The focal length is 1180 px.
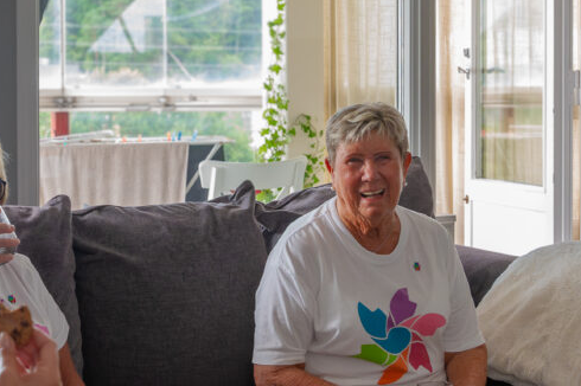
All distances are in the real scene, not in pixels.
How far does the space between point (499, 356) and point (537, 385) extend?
124 mm

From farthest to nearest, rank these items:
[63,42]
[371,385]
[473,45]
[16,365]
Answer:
[473,45] → [63,42] → [371,385] → [16,365]

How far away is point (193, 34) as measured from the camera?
4.05 m

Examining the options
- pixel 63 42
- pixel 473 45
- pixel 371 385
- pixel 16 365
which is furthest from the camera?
pixel 473 45

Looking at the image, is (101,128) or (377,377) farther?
(101,128)

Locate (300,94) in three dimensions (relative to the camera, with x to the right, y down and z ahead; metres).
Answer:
(0.04, -0.37, 4.47)

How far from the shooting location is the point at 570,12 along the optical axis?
4.43 meters

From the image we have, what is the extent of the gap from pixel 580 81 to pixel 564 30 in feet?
0.68

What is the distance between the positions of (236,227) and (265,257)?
107 mm

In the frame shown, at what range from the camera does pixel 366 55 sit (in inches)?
166

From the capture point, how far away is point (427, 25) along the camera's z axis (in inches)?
161

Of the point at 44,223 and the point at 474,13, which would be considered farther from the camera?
the point at 474,13

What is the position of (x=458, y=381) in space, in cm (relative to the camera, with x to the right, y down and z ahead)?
(38, 43, 274)

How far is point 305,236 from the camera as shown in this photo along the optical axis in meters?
2.68

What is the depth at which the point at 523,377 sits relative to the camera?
2889mm

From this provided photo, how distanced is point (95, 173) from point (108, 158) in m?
0.07

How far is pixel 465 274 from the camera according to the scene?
3085 mm

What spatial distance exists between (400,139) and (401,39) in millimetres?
1374

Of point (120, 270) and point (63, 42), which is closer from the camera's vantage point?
point (120, 270)

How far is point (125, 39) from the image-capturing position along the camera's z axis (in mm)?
3825

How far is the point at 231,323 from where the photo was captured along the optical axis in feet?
9.43

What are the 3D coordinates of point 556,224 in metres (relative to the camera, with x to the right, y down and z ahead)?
(0.97, 0.12, 4.45)

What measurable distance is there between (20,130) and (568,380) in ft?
5.08
